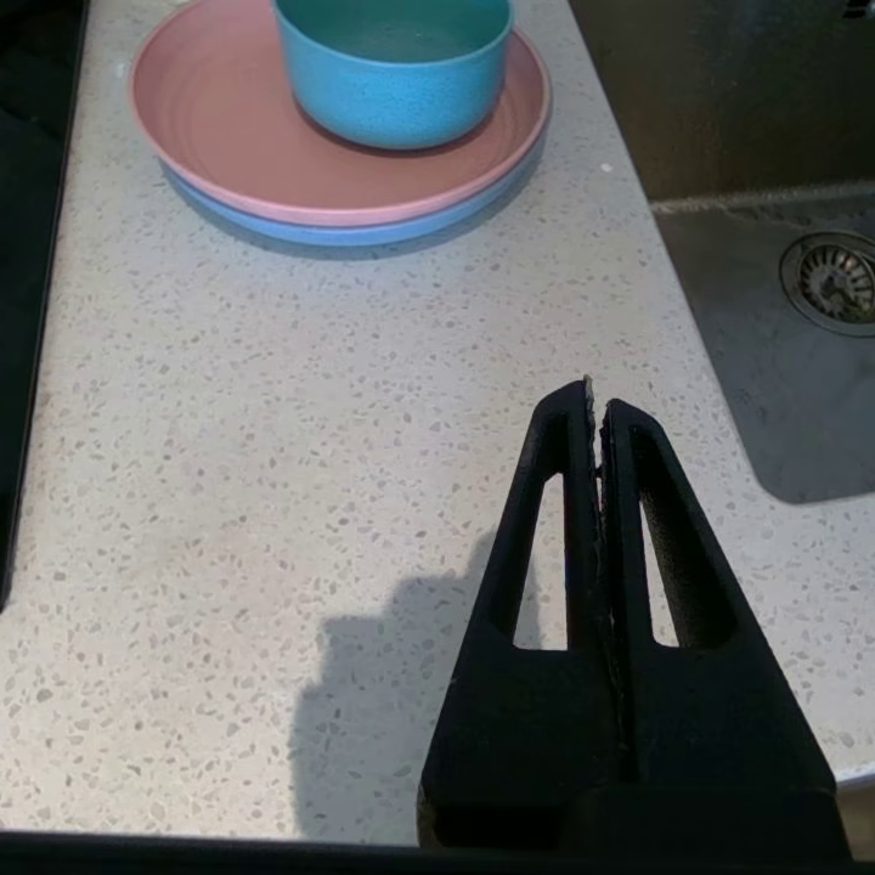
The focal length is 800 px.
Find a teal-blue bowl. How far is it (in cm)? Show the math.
Position in the image: (367, 80)
Opposite edges: (288, 75), (502, 75)
Span in pixels = 502 - 288 = 214 px
Actual span ≈ 9.4 cm
Distance = focal length · actual span / span in pixels = 800 · 9.4 / 214 = 35.1 cm
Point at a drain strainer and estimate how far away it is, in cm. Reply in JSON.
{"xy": [842, 275], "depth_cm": 65.8}
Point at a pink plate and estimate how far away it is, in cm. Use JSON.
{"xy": [232, 135], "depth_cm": 35.9}
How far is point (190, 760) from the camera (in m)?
0.228
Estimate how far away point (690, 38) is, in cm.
57.5
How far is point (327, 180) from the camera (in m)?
0.355
